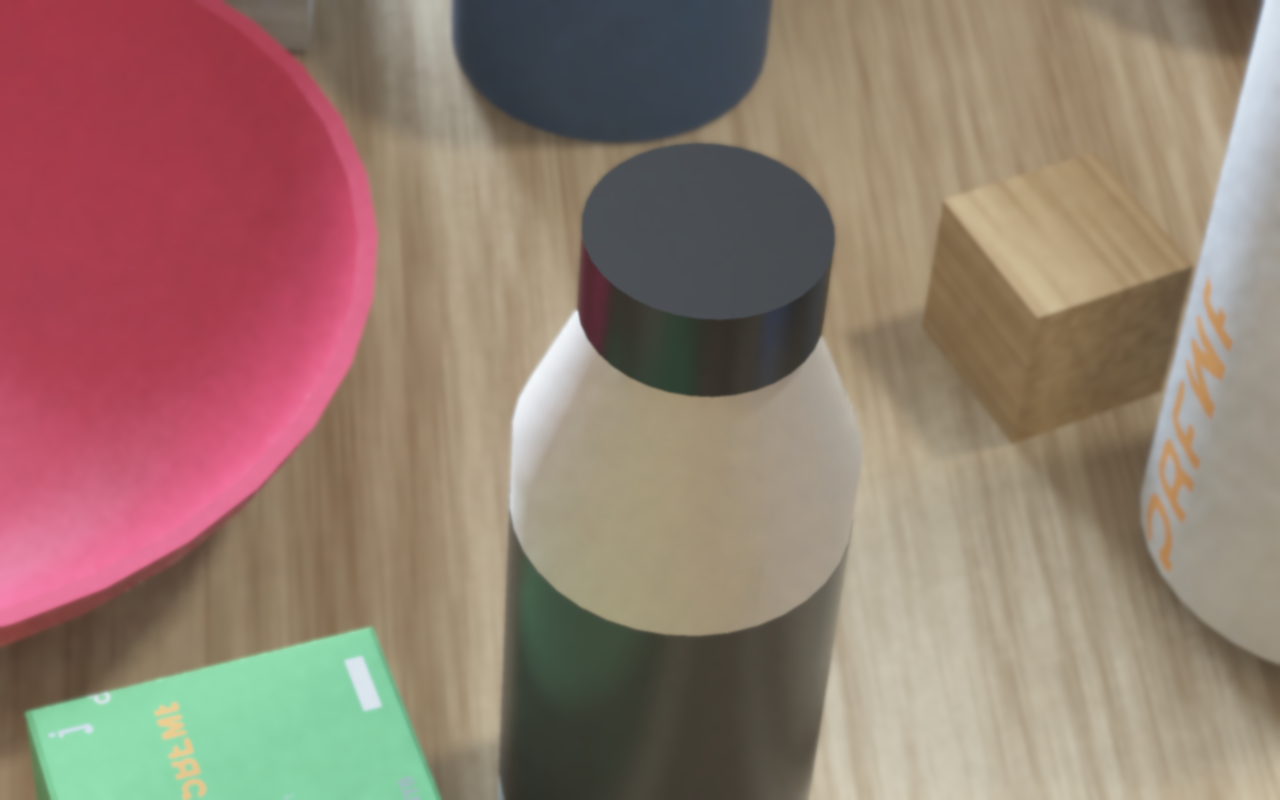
### Compute the depth of the bottle at <681, 495> in camera coordinates. Report lengths in centimeters. Number only.
38.8

### Straight-line distance, pixel <1179, 155> to the block at <1055, 296> (centimeters)? Number only.
7.9

### How far is the bottle at <681, 495> away from pixel <1198, 237> (centimeters)? Number only.
19.9

### Is pixel <1198, 237> nearer than 40 cm to the camera or not?
no

### Please report the distance between the lens and pixel <1168, 348>. Report lengths in centimeters. Number only.
52.6

### is the camera less than 100 cm away from the block at <1055, 296>
yes

### Verify: pixel <54, 479> has smaller depth from the camera than pixel <334, 0>.
yes

### is pixel <1258, 219> closer than 100 cm to the camera
yes

